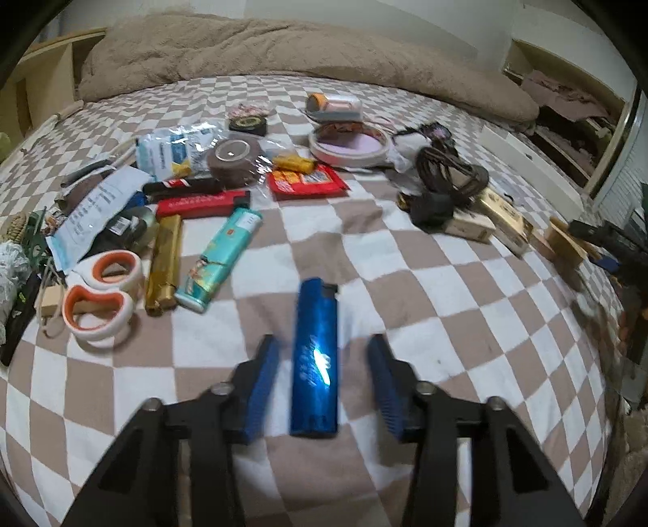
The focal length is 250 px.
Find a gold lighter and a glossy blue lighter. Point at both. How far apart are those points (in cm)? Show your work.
Gold lighter: pixel (163, 282), depth ≈ 12.5 cm
Glossy blue lighter: pixel (314, 412), depth ≈ 9.4 cm
Gap in the image plane ≈ 10.5 cm
Depth gap = 12.5 - 9.4 = 3.1 cm
Straight-line distance = √(gap in the image plane² + depth gap²) = √(10.5² + 3.1²) = 10.9 cm
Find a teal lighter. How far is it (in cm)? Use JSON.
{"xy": [217, 260], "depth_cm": 13.9}
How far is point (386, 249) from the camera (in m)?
0.170
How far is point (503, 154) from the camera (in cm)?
41.2
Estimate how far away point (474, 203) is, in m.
0.216
